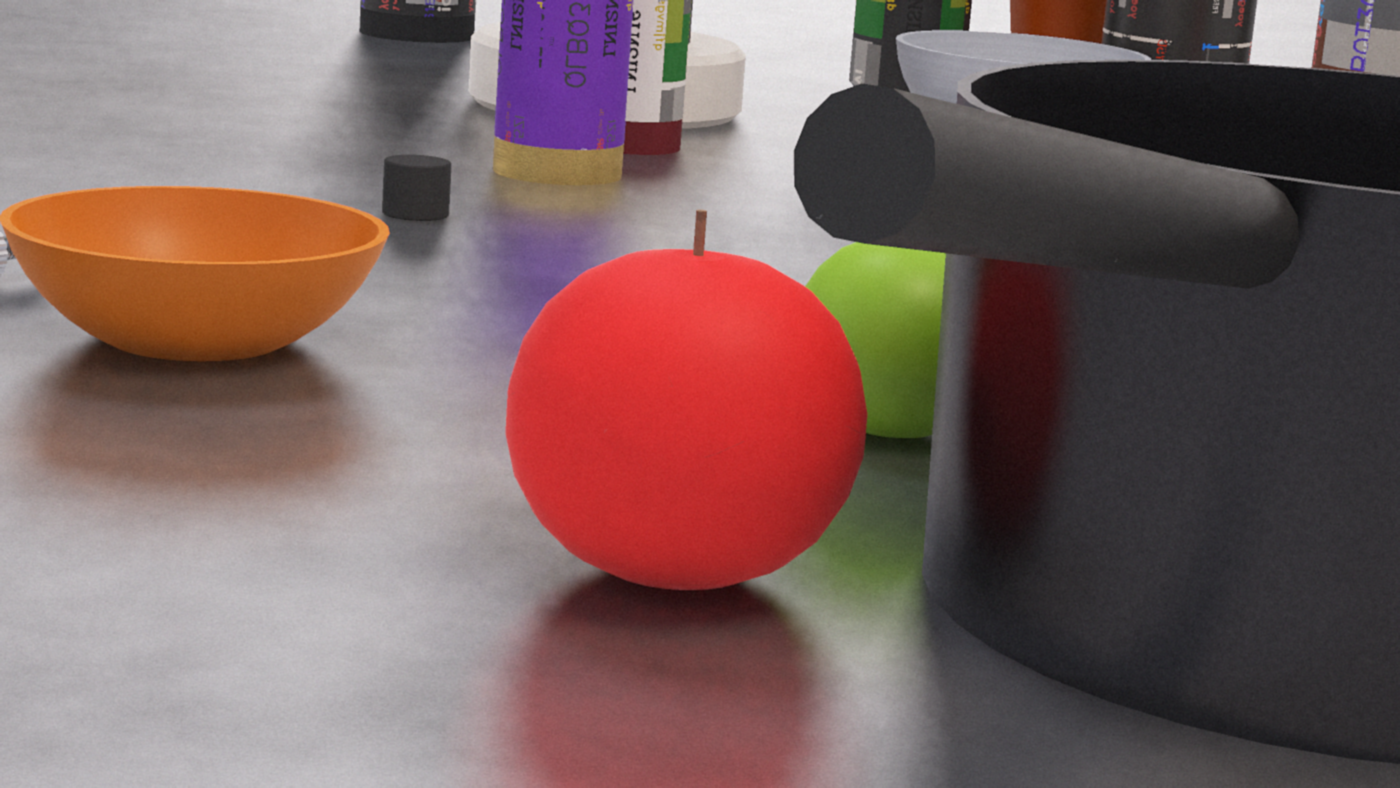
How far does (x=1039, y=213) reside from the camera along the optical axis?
0.378 m

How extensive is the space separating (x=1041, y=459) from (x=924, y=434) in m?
0.174

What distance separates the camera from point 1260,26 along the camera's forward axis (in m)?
1.909

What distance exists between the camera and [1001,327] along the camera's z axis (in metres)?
0.547

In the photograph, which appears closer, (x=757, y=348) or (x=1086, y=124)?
(x=757, y=348)

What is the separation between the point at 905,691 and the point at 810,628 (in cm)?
3.9

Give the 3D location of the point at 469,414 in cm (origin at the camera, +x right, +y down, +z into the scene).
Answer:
(-6.4, 0.6, 71.1)

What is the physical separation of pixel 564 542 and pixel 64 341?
24.8 centimetres

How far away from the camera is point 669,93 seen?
1.149m

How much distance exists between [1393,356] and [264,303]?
0.347 m

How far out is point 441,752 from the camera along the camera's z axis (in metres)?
0.482

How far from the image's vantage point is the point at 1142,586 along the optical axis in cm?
52.3

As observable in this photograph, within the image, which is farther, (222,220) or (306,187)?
(306,187)

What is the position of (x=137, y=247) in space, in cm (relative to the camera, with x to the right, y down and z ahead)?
(-17.7, -4.6, 80.0)

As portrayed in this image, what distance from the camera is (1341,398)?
0.494 meters

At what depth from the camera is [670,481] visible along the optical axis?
54.3 cm

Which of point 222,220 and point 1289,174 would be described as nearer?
point 1289,174
